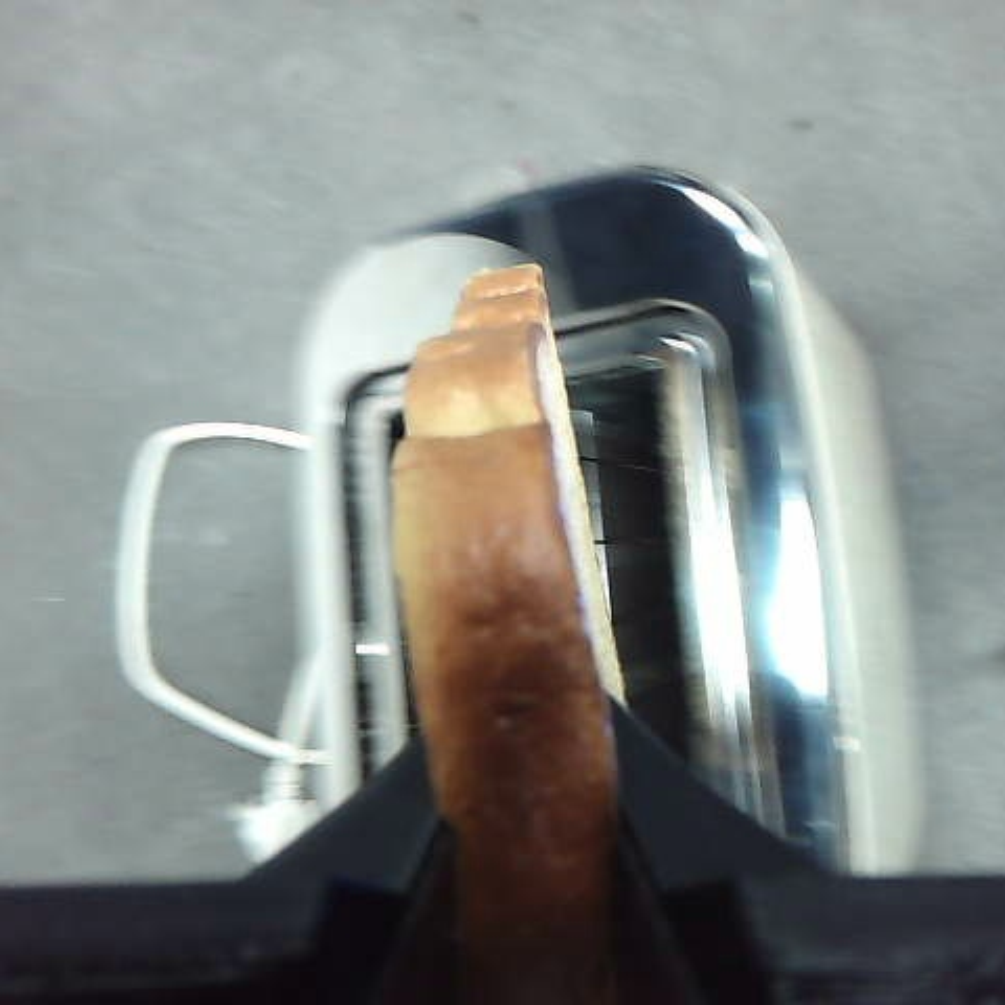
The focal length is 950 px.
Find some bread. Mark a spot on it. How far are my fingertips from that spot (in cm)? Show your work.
Where the fingertips would meet: at (540, 731), depth ≈ 12.3 cm
Bread: at (509, 639), depth ≈ 8.7 cm
Ahead = object depth - fingertip depth = 8.7 - 12.3 = -3.6 cm
Right of the fingertips ≈ -0.3 cm
Down from the fingertips ≈ -1.7 cm
Straight-line distance = sqrt(ahead^2 + right^2 + down^2) = sqrt((-3.6)^2 + (-0.3)^2 + (-1.7)^2) = 4.0 cm
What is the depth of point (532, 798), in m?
0.086
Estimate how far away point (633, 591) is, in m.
0.264
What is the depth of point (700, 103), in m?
0.427
